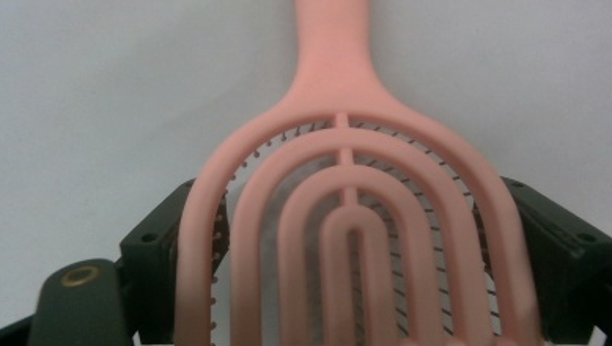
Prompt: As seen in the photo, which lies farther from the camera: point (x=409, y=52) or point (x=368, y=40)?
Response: Point (x=409, y=52)

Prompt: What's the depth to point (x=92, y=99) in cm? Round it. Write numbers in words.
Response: Twelve centimetres

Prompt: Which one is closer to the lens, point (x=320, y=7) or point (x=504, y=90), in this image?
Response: Point (x=320, y=7)

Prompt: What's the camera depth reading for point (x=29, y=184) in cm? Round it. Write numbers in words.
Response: Twelve centimetres

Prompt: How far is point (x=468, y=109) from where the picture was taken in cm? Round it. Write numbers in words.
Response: Eleven centimetres

